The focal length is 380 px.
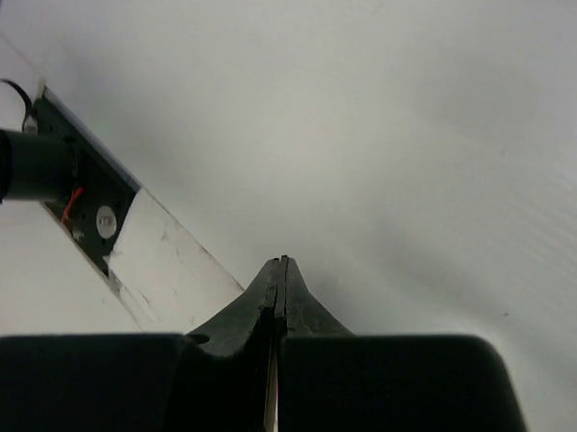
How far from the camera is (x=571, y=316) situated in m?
0.155

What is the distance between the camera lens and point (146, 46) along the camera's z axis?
30.8 cm

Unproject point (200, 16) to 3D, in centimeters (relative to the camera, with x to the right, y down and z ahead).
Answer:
(-6.4, -14.4, 27.3)

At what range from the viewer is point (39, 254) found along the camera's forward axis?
0.421 m

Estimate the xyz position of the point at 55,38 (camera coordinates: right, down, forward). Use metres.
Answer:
(-0.240, -0.183, 0.391)

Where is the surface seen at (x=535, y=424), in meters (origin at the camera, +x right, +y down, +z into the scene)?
(0.109, 0.092, 0.163)

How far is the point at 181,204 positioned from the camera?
288 mm

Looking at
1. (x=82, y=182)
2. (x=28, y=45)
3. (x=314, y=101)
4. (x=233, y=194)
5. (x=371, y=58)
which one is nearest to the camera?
(x=371, y=58)

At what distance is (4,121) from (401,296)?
1.661 feet

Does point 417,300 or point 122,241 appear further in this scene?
point 122,241

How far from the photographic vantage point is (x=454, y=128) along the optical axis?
0.180 meters

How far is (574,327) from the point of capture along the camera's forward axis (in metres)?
0.155

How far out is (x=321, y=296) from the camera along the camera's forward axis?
22.2 centimetres

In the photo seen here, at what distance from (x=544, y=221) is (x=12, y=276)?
0.546 meters

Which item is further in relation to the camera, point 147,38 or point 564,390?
point 147,38

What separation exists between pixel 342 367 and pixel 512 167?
0.556ft

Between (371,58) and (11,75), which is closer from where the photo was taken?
(371,58)

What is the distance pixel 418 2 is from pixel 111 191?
10.78 inches

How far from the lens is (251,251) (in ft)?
0.822

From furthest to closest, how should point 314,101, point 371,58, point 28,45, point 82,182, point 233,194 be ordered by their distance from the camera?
1. point 28,45
2. point 82,182
3. point 233,194
4. point 314,101
5. point 371,58

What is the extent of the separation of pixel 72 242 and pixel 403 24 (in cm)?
35.6

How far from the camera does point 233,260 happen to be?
26.0 cm

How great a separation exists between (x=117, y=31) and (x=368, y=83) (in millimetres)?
249
